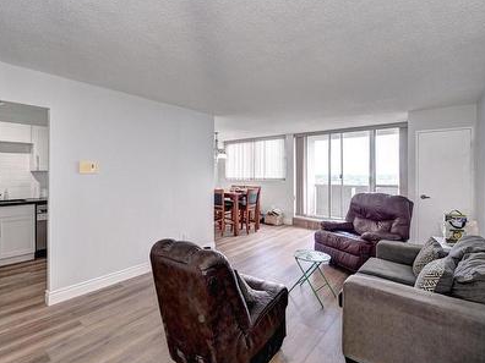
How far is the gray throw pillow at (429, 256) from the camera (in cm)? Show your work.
Endpoints: (412, 272), (446, 249)
Actual span ≈ 36.0 cm
Span in the image = √((446 - 412)² + (272 - 249)²) = 41 px
Focal length ≈ 260 px
Distance = focal length · actual span / span in the image = 260 · 36.0 / 41 = 228.3 cm
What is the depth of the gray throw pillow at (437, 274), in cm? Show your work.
Endpoints: (415, 281), (453, 280)
Actual span ≈ 24.5 cm
Span in the image = √((453 - 415)² + (281 - 280)²) = 38 px
Distance = focal length · actual span / span in the image = 260 · 24.5 / 38 = 167.6 cm
